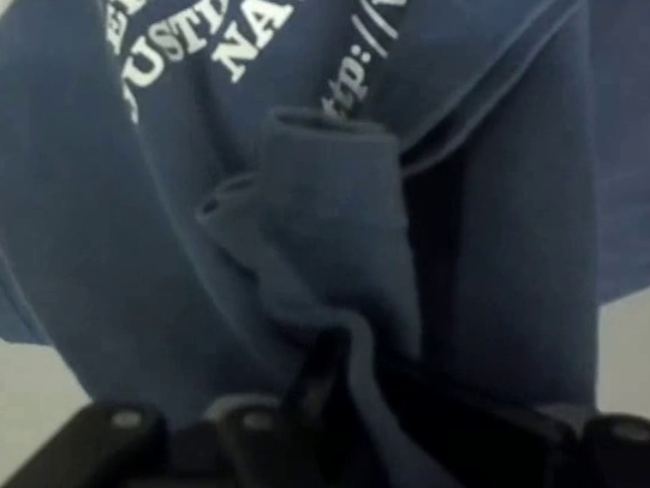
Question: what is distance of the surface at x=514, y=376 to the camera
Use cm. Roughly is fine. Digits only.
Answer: 17

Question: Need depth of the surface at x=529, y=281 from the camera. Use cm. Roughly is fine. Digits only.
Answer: 17

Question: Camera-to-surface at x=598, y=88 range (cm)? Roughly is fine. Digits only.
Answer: 33

